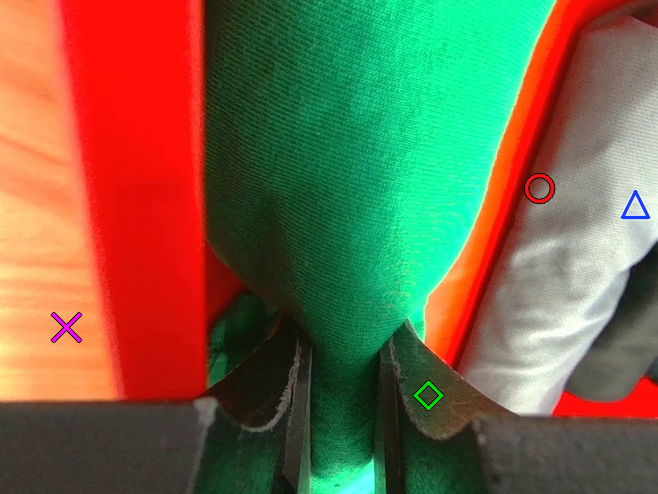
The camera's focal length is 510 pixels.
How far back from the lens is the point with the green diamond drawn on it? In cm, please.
7.8 cm.
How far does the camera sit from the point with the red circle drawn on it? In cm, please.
21.3 cm.
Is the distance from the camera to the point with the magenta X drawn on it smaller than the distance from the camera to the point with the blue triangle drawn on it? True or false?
True.
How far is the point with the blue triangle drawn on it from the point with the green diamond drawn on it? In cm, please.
17.0 cm.
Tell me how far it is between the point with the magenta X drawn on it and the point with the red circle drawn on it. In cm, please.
18.3 cm.
